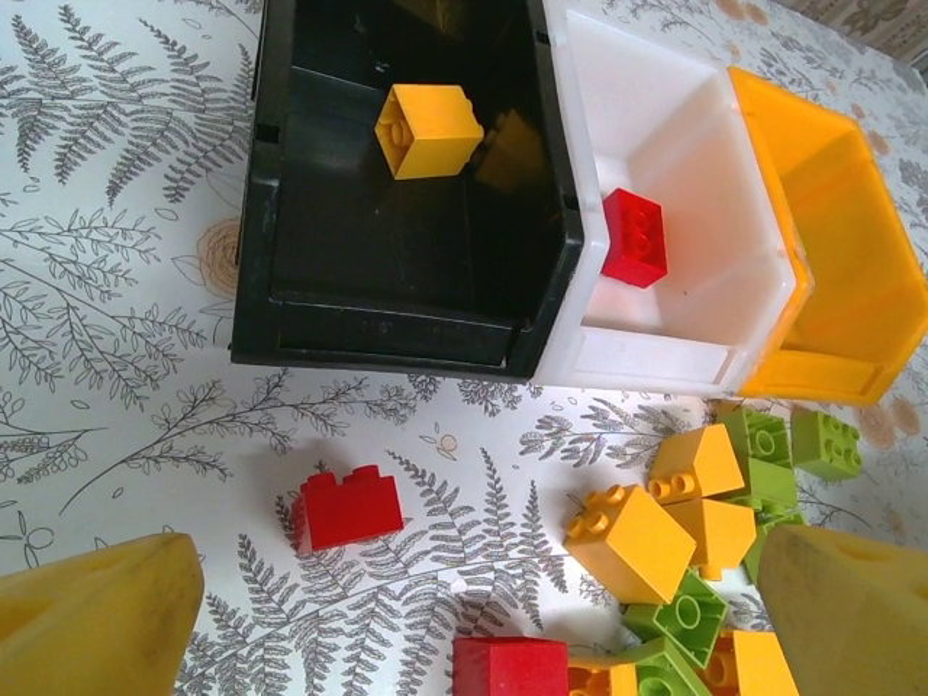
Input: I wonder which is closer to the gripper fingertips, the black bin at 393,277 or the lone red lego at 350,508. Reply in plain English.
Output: Of the black bin at 393,277 and the lone red lego at 350,508, the manipulator's fingertips sit nearer to the lone red lego.
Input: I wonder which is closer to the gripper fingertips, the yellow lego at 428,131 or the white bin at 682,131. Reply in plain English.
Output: Of the yellow lego at 428,131 and the white bin at 682,131, the manipulator's fingertips sit nearer to the yellow lego.
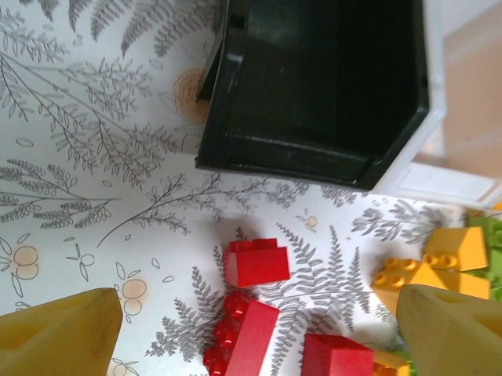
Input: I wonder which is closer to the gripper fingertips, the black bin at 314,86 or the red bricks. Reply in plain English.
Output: Of the black bin and the red bricks, the manipulator's fingertips sit nearer to the red bricks.
